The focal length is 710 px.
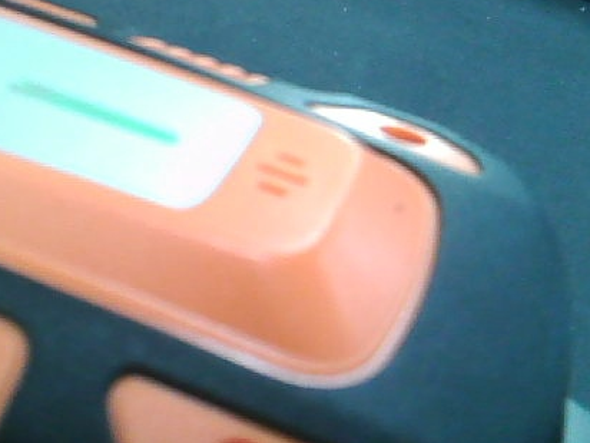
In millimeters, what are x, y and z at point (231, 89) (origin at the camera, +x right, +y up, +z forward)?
(-7, 15, 77)

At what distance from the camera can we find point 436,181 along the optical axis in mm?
70

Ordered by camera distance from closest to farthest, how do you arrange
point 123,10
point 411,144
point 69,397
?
1. point 69,397
2. point 411,144
3. point 123,10

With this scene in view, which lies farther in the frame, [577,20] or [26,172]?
[577,20]

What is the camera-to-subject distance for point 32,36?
0.07 meters

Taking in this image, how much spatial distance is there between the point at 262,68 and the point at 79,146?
46.8cm

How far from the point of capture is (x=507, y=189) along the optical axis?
0.07 metres

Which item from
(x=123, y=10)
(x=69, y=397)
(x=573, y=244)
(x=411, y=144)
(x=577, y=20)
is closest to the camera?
(x=69, y=397)

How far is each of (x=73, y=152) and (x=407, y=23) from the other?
0.56 m

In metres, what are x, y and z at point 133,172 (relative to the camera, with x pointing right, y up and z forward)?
(-0.014, 0.004, 0.062)

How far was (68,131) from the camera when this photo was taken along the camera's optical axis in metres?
0.06

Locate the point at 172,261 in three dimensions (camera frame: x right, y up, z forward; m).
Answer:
(-0.010, -0.003, 0.056)

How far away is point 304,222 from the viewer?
0.202ft

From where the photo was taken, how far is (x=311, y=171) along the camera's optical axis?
6.8 cm

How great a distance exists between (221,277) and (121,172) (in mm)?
14

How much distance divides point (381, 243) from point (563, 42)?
60.4cm

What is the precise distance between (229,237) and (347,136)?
2.1cm

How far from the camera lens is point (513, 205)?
0.226ft

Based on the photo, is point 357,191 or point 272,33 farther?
point 272,33

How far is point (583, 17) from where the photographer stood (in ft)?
2.09

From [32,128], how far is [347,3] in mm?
567

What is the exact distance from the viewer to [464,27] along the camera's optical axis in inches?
23.59

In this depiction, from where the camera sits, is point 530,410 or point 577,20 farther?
point 577,20
